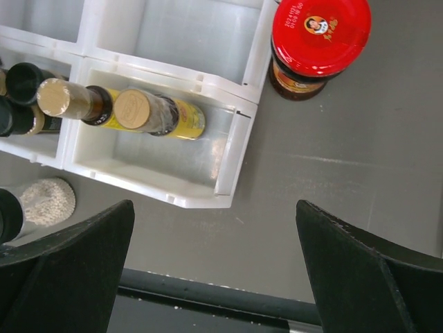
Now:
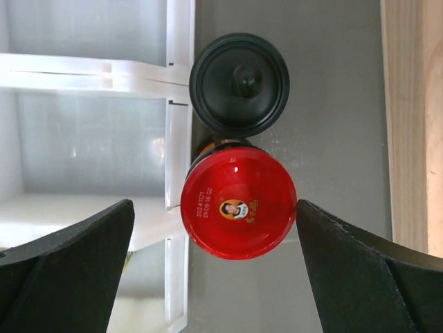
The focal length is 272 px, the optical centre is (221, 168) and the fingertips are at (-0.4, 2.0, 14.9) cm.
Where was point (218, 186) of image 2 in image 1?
[307, 3]
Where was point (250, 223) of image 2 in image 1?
[327, 39]
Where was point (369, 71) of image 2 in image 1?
out of view
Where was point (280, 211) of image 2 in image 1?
[354, 34]
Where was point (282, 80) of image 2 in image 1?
out of view
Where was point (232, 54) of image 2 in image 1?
out of view
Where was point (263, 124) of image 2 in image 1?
out of view
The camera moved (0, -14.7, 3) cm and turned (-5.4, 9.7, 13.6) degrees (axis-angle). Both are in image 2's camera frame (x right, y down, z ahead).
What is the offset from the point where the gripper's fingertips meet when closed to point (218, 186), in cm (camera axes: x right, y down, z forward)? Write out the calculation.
Same point in image 1: (307, 3)
Lens distortion: small
Corrected for the turn = (307, 3) rotated by (5.4, -9.7, -13.6) degrees = (218, -40)
Disparity in y = -40 - 186 = -226 px
Pixels from centre = -40 - 168 = -208 px
Depth = (focal length * move down - pixels from centre * move ahead) / disparity = (272 * (-14.7) - (-208) * 3) / (-226) = (-3998.4 - (-624)) / (-226) = -3374.4 / (-226) = 14.9 cm
Right of the camera = (x - centre x) * depth / focal length = (218 - 221) * 14.9 / 272 = -0.2 cm
Down from the camera = (y - centre y) * depth / focal length = (186 - 168) * 14.9 / 272 = 1.0 cm
From the fingertips = (right, down, depth) - fingertips = (-0.2, 1.0, 14.9) - (-0.4, 2.0, 14.9) = (0.2, -1.0, 0.0) cm
Is that point where the fingertips would close? maybe
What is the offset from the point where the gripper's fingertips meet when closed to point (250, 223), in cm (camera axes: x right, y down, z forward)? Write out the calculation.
Same point in image 1: (327, 39)
Lens distortion: small
Corrected for the turn = (327, 39) rotated by (5.4, -9.7, -13.6) degrees = (245, -4)
Disparity in y = -4 - 223 = -227 px
Pixels from centre = -4 - 168 = -172 px
Depth = (focal length * move down - pixels from centre * move ahead) / disparity = (272 * (-14.7) - (-172) * 3) / (-227) = (-3998.4 - (-516)) / (-227) = -3482.4 / (-227) = 15.3 cm
Right of the camera = (x - centre x) * depth / focal length = (250 - 221) * 15.3 / 272 = 1.6 cm
Down from the camera = (y - centre y) * depth / focal length = (223 - 168) * 15.3 / 272 = 3.1 cm
From the fingertips = (right, down, depth) - fingertips = (1.6, 3.1, 15.3) - (-0.4, 2.0, 14.9) = (2.0, 1.1, 0.4) cm
Is that point where the fingertips would close? maybe
